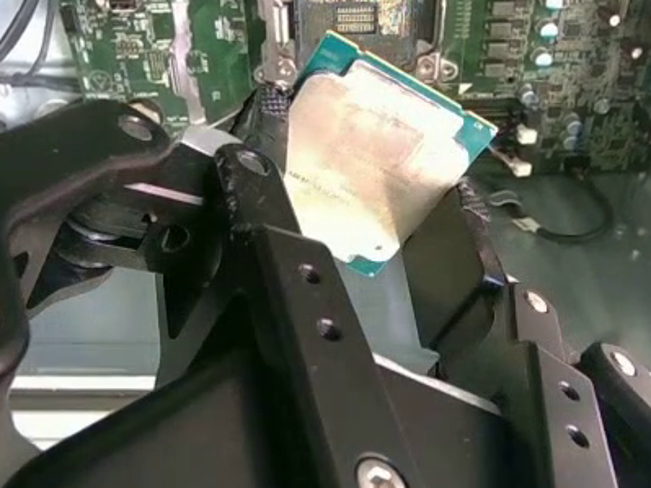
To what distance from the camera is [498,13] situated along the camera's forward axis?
299mm

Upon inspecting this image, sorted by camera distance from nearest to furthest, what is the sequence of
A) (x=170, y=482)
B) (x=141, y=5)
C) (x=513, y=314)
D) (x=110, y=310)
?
(x=170, y=482)
(x=513, y=314)
(x=110, y=310)
(x=141, y=5)

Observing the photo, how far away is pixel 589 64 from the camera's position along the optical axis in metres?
0.320

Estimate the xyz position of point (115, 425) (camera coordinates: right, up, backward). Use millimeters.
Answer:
(-21, -18, -66)

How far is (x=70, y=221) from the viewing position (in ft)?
0.332

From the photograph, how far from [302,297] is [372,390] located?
15mm

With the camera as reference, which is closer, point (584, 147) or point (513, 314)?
point (513, 314)

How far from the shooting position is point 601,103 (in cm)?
33.1

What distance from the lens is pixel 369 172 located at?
5.56 inches

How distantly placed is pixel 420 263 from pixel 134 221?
6.6 centimetres

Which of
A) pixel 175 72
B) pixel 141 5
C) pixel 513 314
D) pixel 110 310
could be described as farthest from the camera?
pixel 175 72

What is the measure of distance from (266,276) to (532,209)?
0.925 ft

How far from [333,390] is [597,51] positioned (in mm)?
300

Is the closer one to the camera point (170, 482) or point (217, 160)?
point (170, 482)

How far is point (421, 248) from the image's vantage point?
14.6 cm

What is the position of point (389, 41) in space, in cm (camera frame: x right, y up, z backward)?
(3.1, 9.9, -31.1)

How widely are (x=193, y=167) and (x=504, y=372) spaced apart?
62mm

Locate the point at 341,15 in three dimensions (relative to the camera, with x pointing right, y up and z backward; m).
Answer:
(0.008, 0.109, -0.303)

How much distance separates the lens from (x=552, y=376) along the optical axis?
0.094 meters

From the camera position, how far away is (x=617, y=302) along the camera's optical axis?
28.5 centimetres

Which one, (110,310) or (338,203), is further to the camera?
(110,310)

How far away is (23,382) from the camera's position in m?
0.248

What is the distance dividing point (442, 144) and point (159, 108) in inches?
9.23
